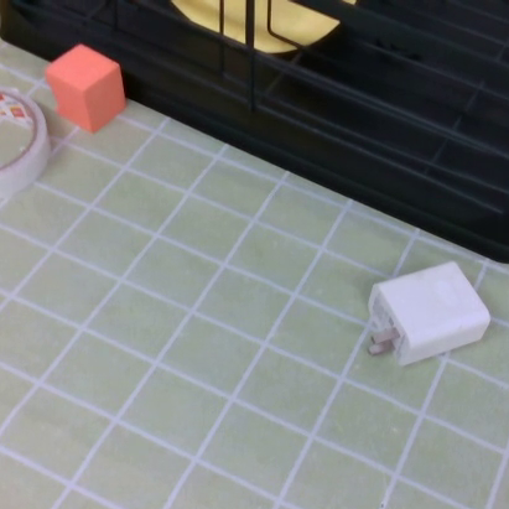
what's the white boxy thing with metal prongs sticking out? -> a plug-in charger
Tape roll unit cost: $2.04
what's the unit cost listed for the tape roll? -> The tape roll is listed at $2.04 per unit.
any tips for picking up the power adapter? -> grip the plastic sides, avoid the prongs
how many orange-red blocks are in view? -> one
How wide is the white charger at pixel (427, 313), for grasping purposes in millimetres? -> 66 mm
